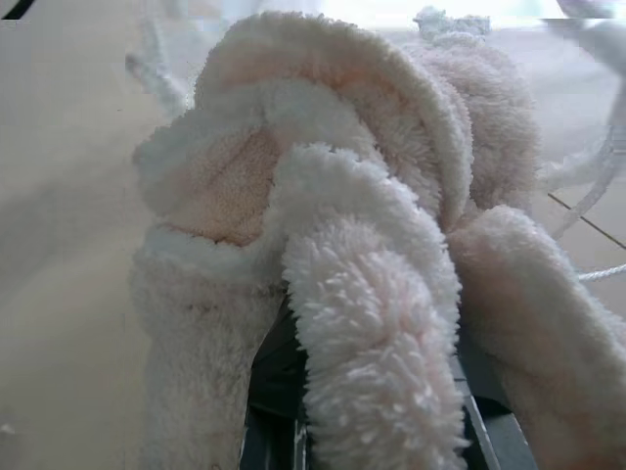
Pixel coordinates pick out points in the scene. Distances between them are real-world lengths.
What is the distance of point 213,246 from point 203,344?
0.072 ft

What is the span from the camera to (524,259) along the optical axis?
0.07 metres

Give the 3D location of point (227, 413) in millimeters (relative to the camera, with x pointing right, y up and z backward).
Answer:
(-16, -39, -83)

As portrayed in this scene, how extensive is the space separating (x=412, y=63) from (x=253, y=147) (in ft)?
0.12

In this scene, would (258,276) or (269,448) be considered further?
(258,276)

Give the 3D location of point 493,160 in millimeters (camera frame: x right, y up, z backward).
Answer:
(46, 18, -94)

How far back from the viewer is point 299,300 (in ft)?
0.19

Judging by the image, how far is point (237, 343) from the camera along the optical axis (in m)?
0.08

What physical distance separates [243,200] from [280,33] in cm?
3.5

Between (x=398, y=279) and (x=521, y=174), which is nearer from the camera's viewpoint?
(x=398, y=279)

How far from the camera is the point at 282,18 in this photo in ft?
0.24

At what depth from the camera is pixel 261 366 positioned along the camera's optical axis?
0.06m

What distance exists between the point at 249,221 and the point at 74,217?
0.17 m

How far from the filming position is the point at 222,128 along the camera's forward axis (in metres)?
0.08

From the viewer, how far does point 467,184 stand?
0.241 ft

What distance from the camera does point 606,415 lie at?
64mm

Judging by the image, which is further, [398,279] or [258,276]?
[258,276]

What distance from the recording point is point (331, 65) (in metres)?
0.07

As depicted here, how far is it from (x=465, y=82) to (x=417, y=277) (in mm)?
55

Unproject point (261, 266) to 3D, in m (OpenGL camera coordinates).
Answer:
(-0.009, -0.007, -0.080)

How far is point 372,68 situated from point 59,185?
0.715 feet
